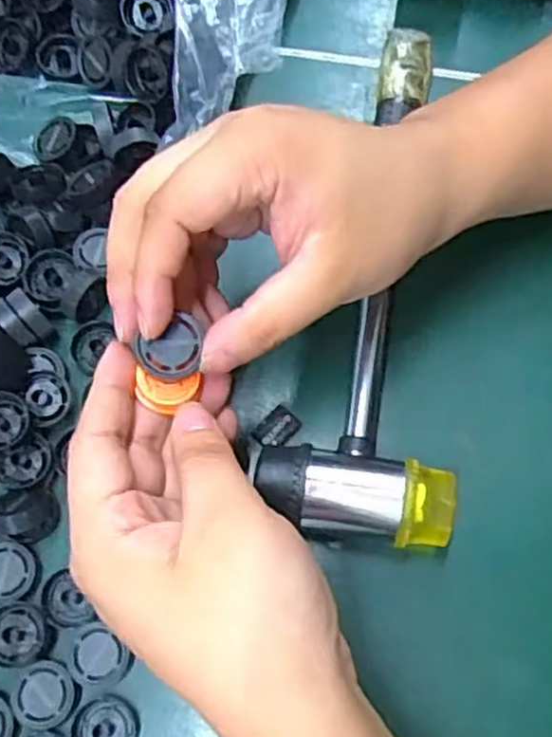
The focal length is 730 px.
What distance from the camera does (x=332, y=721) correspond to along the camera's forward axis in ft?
0.684

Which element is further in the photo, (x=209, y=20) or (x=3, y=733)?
(x=209, y=20)

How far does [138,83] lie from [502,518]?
273 mm

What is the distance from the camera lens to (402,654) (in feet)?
0.959

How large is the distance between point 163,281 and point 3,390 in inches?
4.56

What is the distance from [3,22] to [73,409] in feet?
0.714

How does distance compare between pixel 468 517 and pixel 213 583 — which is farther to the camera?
pixel 468 517

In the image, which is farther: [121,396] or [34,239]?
[34,239]

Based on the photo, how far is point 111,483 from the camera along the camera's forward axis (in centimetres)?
24.0

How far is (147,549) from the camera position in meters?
0.224

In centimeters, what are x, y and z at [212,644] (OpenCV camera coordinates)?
(-1.8, 8.0, 21.0)

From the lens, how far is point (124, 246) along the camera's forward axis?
26.0 centimetres

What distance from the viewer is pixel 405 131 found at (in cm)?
28.0

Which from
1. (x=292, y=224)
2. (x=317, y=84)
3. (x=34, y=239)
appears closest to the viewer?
(x=292, y=224)

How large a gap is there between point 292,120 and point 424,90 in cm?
14.7

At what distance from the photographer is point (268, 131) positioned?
0.802ft

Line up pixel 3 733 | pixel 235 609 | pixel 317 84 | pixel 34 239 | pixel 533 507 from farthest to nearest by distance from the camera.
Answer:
1. pixel 317 84
2. pixel 34 239
3. pixel 533 507
4. pixel 3 733
5. pixel 235 609

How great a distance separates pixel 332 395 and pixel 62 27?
0.795 ft

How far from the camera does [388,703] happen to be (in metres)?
0.283

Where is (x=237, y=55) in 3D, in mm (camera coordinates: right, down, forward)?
(-18, -143, 342)

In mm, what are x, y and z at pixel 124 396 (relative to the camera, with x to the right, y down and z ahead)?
(-54, 10, 262)

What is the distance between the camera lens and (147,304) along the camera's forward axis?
9.83 inches

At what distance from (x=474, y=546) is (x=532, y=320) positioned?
0.107 metres
